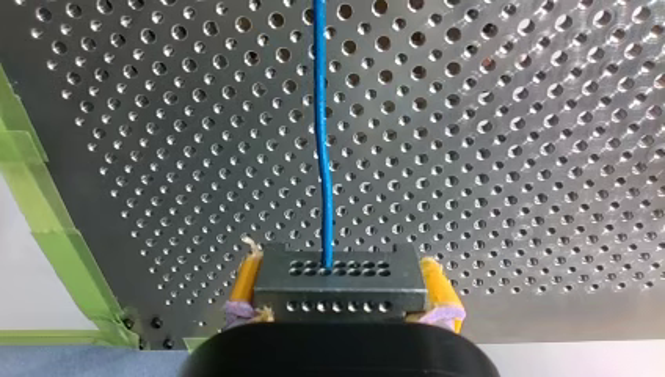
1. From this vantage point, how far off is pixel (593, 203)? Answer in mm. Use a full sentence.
The camera sees pixel (593, 203) at a depth of 331 millimeters.
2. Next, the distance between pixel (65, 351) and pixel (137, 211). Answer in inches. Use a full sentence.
As the crow flies, pixel (65, 351) to pixel (137, 211) is 11 inches.
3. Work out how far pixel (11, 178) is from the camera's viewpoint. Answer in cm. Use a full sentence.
The camera is separated from pixel (11, 178) by 36 centimeters.
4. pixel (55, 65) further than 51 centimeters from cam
No
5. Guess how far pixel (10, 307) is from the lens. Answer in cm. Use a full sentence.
The camera is separated from pixel (10, 307) by 46 centimeters.
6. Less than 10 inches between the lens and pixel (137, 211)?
No
